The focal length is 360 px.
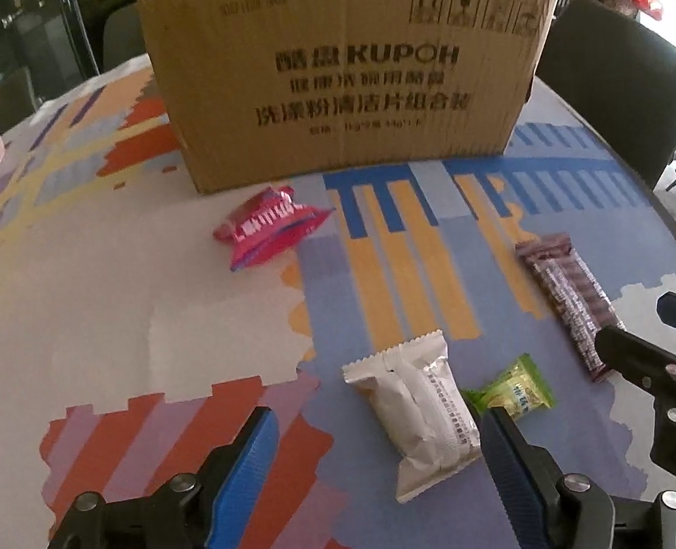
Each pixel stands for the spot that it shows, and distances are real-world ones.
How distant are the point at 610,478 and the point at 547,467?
113 millimetres

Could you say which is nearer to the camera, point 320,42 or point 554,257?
point 320,42

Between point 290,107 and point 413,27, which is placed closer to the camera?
point 413,27

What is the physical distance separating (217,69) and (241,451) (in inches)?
7.09

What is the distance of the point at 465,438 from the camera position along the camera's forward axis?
4.68 inches

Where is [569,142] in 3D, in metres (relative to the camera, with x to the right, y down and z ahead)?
(0.214, -0.135, 0.275)

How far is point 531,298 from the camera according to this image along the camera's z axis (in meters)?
0.181

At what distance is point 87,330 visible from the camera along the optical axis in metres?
0.185

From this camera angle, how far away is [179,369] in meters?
0.169

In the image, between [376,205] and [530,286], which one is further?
[376,205]

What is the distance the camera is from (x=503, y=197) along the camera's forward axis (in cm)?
22.7

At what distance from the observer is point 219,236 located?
8.46 inches

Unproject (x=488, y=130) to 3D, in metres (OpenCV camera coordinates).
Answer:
(0.103, -0.106, 0.227)

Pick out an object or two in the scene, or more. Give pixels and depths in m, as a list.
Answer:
- pink packet [266,226]: 0.170 m
- small green packet [514,389]: 0.138 m
- cardboard box [345,62]: 0.174 m
- dark chair [623,79]: 0.446 m
- long dark red striped packet [569,302]: 0.168 m
- white packet [418,413]: 0.126 m

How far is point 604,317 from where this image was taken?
0.162 m

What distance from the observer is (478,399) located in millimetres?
137

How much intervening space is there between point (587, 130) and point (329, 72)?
0.290 metres

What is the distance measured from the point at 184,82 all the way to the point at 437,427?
20.9 cm
